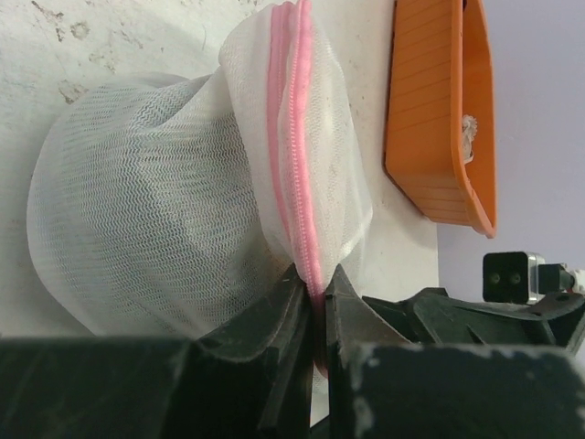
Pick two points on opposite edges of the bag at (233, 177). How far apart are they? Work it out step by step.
Actual size ≈ 12.8 cm
Edge pixels: (27, 222), (359, 150)
Apparent size = √((359 − 27)² + (222 − 150)²) = 340 px
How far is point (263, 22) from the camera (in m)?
0.126
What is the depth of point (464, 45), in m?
0.709
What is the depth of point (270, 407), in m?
0.062
